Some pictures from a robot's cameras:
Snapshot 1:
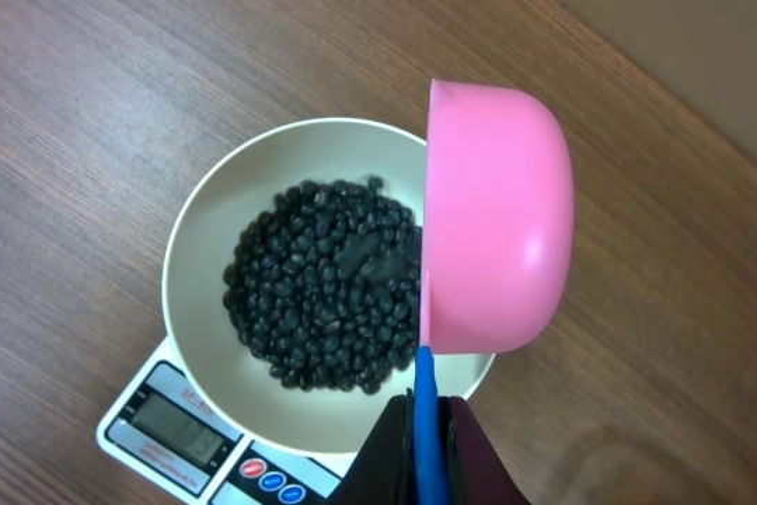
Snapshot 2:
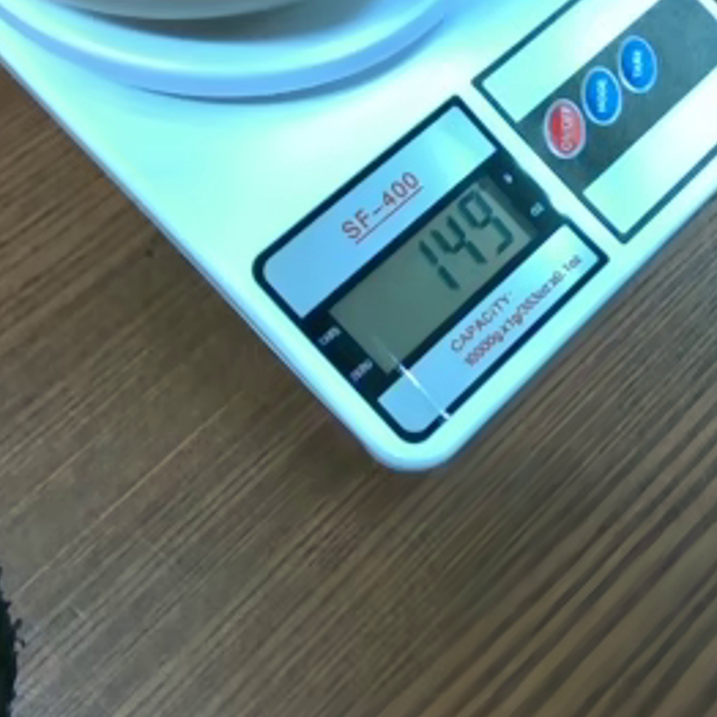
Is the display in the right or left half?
Right
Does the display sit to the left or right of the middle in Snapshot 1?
Left
